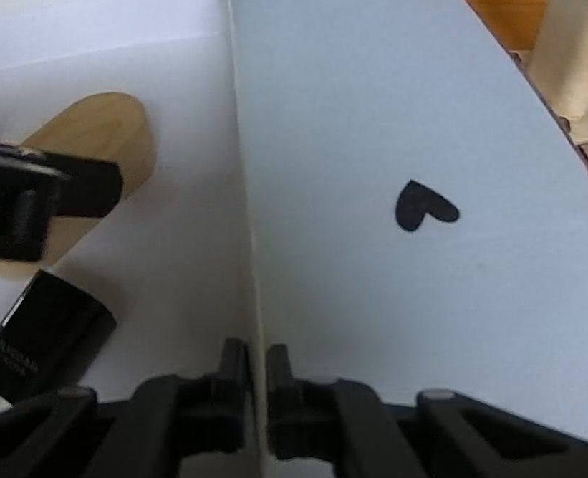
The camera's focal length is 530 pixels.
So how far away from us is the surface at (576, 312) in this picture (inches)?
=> Approximately 7 in.
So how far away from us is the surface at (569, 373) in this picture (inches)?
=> Approximately 7 in.
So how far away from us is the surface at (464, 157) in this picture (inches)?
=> Approximately 9 in.
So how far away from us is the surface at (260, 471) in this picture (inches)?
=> Approximately 6 in.
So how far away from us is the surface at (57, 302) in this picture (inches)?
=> Approximately 6 in.
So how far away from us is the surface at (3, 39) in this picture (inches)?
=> Approximately 10 in.
